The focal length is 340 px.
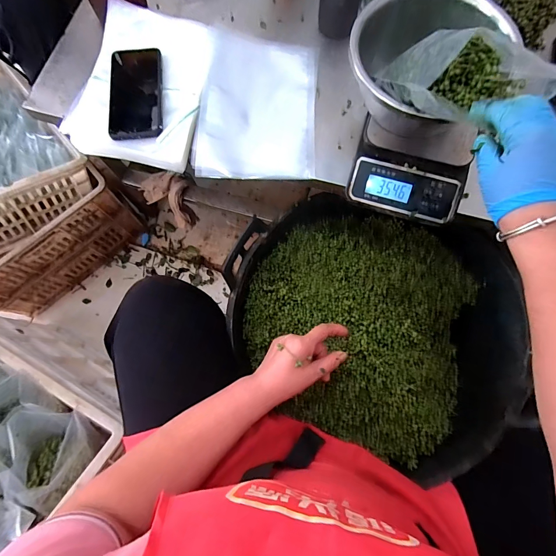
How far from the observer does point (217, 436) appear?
368mm

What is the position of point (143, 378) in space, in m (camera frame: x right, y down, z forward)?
(-0.186, 0.139, 0.466)

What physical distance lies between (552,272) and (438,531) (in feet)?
1.04

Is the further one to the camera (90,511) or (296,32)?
(296,32)

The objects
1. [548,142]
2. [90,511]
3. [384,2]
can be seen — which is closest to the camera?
[548,142]

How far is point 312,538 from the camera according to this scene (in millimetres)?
230

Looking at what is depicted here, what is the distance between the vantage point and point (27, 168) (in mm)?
740

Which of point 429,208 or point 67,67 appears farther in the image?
point 67,67

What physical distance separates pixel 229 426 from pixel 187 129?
0.42 m

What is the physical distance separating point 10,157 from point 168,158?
0.50 m

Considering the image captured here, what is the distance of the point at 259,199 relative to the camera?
986 mm

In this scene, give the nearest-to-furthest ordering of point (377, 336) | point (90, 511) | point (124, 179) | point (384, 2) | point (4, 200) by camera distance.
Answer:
point (90, 511) < point (384, 2) < point (377, 336) < point (4, 200) < point (124, 179)

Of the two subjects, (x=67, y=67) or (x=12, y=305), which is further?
(x=12, y=305)

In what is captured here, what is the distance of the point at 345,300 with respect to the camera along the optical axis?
0.56 metres

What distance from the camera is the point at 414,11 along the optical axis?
0.41 m

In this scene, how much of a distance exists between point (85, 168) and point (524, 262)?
81.1 centimetres

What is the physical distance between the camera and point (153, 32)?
560mm

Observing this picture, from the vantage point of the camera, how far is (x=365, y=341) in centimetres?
53.1

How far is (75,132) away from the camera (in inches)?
19.17

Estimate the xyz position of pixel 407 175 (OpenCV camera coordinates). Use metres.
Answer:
(0.178, -0.141, 0.463)

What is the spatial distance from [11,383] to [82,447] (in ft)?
0.46

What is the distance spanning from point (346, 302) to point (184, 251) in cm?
56.5

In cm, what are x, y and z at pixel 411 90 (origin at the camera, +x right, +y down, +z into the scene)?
(14.2, -20.0, 35.9)
